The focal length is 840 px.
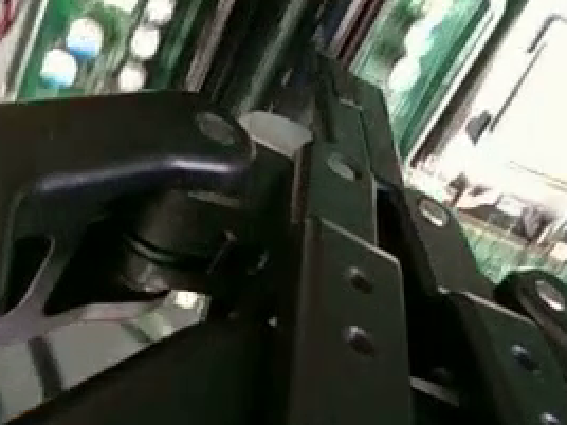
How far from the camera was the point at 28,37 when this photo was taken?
0.196m

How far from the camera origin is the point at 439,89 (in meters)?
0.195

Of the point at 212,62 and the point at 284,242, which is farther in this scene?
the point at 212,62

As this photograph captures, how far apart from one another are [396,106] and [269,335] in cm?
11.7

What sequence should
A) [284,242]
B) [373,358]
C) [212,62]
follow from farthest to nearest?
[212,62], [284,242], [373,358]

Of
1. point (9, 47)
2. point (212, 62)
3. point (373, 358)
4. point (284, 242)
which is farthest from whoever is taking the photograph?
point (9, 47)

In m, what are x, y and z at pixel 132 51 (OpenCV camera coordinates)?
(-0.033, -0.035, 0.181)

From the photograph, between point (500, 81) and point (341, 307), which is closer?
point (341, 307)

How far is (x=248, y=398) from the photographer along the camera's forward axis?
0.270ft

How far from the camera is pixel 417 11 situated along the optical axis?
0.609 ft

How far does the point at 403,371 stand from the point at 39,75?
0.453ft

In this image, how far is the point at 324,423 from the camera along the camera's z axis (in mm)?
73

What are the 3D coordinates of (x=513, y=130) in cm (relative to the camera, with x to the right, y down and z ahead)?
(5.4, -1.9, 19.6)

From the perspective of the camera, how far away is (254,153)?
12.0cm

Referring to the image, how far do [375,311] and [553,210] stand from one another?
13.0 centimetres

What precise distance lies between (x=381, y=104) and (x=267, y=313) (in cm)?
7.5

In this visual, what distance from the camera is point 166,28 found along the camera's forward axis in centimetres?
18.1

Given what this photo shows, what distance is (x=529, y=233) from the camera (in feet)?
0.704

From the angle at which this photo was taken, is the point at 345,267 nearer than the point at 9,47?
Yes

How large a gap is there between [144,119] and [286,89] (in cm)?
8.6

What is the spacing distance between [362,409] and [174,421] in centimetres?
1.7

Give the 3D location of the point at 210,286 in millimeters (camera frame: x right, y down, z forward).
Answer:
(-10, 10, 116)

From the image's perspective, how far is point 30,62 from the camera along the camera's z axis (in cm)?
19.6
